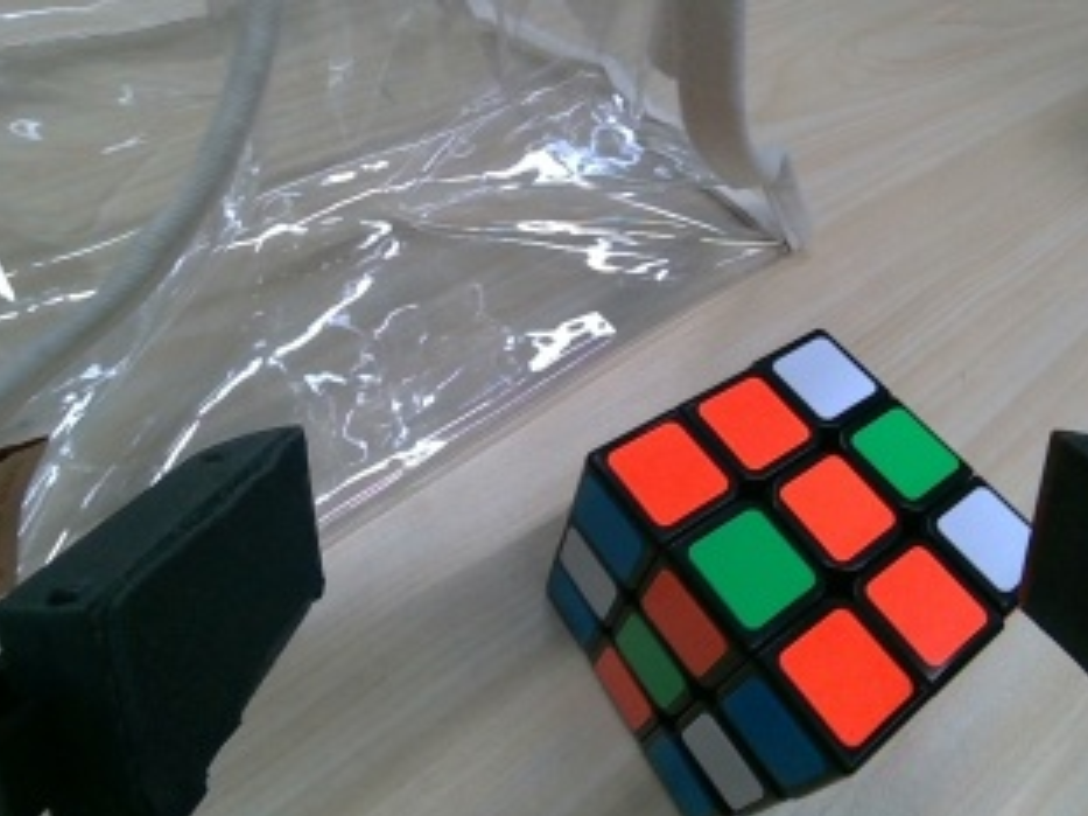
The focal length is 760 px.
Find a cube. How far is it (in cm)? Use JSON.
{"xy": [788, 569], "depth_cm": 11.3}
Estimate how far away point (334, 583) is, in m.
0.155
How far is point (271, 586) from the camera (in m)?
0.081
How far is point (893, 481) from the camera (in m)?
0.125
